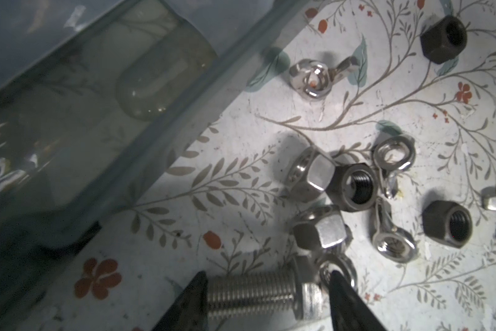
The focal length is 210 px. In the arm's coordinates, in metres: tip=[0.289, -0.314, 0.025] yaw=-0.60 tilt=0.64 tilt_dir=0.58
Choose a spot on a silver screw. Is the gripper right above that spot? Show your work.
Silver screw: pixel (254, 292)
Going straight down, the gripper lands at: (267, 281)
Offset right in the picture ≈ -0.007 m
Offset up in the picture ≈ -0.002 m
Picture right, in the arm's axes = (cos(yaw), sin(yaw)) = (cos(-0.60), sin(-0.60)) = (0.825, -0.565)
Picture up, in the arm's axes = (-sin(yaw), cos(yaw)) = (0.565, 0.825)
Move = offset right × picture right + offset up × picture up = -0.007 × (0.825, -0.565) + (-0.002) × (0.565, 0.825) = (-0.007, 0.002) m
New position = tip + move = (0.289, -0.314) + (-0.007, 0.002) = (0.282, -0.312) m
Length of the move = √((-0.007)² + 0.002²) = 0.007 m
Lined up (within 0.02 m)? 0.007 < 0.02, so yes
